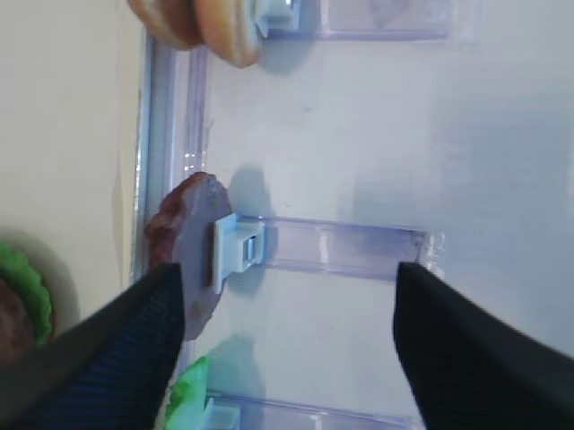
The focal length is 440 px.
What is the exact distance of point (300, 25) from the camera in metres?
0.28

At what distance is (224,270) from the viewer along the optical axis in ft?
0.83

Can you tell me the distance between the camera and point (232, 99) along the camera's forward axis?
0.29 metres

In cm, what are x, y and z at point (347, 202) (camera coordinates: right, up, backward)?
(3.7, -0.1, -28.0)

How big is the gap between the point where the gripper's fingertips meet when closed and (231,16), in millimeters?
141

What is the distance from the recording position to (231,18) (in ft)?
0.67

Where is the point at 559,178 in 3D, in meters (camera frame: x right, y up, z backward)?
(0.157, 0.013, -0.256)

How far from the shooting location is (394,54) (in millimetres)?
267

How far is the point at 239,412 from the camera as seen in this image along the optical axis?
30.3cm

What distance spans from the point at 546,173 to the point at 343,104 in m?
0.13

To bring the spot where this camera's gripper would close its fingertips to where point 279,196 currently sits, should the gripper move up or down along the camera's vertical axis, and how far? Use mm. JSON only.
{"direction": "up", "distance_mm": 28}

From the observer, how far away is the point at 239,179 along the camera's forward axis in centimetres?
29.2

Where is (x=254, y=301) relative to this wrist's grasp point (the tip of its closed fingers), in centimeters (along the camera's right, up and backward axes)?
(-2.4, -4.3, -17.6)

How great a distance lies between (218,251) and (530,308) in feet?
0.62

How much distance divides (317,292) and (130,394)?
21.1 centimetres

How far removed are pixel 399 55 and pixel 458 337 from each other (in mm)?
219

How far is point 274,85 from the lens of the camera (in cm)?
28.2

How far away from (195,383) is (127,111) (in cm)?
18.2

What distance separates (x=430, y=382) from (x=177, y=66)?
25.8cm

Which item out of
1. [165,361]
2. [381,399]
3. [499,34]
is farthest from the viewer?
[381,399]

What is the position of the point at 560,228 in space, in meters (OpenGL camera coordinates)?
(0.159, -0.016, -0.259)

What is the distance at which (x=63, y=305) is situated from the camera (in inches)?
12.71

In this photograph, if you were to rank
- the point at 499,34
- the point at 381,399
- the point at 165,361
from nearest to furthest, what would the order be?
the point at 165,361 < the point at 499,34 < the point at 381,399

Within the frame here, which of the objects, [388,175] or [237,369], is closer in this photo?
[388,175]

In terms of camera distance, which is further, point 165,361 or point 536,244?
point 536,244

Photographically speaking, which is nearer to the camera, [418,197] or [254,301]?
[418,197]

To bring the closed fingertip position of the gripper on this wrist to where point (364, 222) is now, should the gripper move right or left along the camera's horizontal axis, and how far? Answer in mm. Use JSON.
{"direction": "right", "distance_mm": 48}
